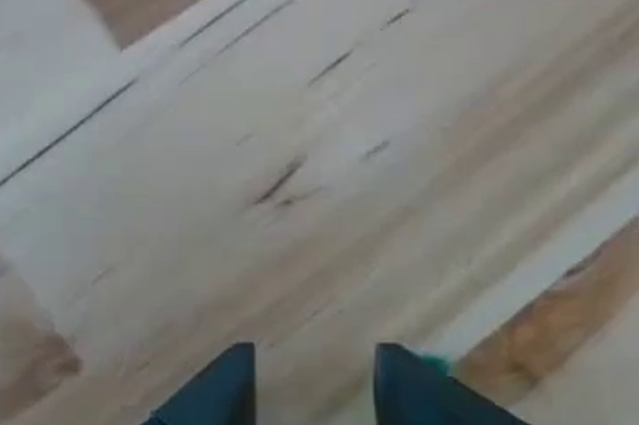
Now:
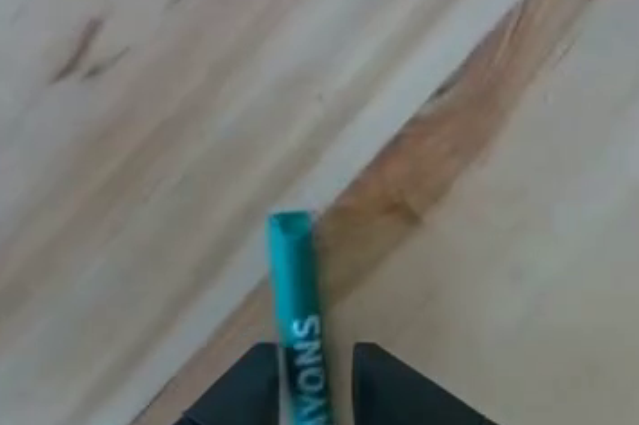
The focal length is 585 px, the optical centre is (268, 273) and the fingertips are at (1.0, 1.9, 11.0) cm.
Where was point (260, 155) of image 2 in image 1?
[410, 302]
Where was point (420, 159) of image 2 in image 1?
[546, 328]
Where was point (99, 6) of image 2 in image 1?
[306, 148]
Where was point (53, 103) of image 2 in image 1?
[247, 223]
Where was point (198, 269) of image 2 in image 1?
[337, 393]
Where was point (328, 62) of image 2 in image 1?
[483, 231]
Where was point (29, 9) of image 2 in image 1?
[247, 141]
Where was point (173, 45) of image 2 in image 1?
[359, 192]
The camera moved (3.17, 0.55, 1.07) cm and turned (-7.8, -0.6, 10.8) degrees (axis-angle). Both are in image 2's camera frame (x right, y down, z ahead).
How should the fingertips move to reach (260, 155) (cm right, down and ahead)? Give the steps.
In image 1: (410, 302)
Lens distortion: small
With the camera's turn undone = (410, 302) rotated by (7.8, 0.6, -10.8) degrees = (413, 195)
Disparity in x = 413 − 260 = 153 px
Pixels from centre = 413 − 268 = 145 px
Depth = (focal length × move right − pixels from centre × move ahead) / disparity = (585 × 3.17 − 145 × 1.07) / 153 = (1854.45 − 155.15) / 153 = 1699.3 / 153 = 11.1 cm
Right of the camera = (x − centre x) × depth / focal length = (260 − 268) × 11.1 / 585 = -0.2 cm
Down from the camera = (y − centre y) × depth / focal length = (155 − 273) × 11.1 / 585 = -2.2 cm
Offset = (right, down, depth) − fingertips = (-0.2, -2.2, 11.1) − (1.0, 1.9, 11.0) = (-1.2, -4.1, 0.1) cm
Between the fingers? no
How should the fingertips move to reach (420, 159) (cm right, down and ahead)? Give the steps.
In image 1: (546, 328)
Lens distortion: small
With the camera's turn undone = (546, 328) rotated by (7.8, 0.6, -10.8) degrees = (552, 195)
Disparity in x = 552 − 420 = 132 px
Pixels from centre = 552 − 268 = 284 px
Depth = (focal length × move right − pixels from centre × move ahead) / disparity = (585 × 3.17 − 284 × 1.07) / 132 = (1854.45 − 303.88) / 132 = 1550.57 / 132 = 11.7 cm
Right of the camera = (x − centre x) × depth / focal length = (420 − 268) × 11.7 / 585 = 3.0 cm
Down from the camera = (y − centre y) × depth / focal length = (159 − 273) × 11.7 / 585 = -2.3 cm
Offset = (right, down, depth) − fingertips = (3.0, -2.3, 11.7) − (1.0, 1.9, 11.0) = (2.0, -4.2, 0.7) cm
Between the fingers? no
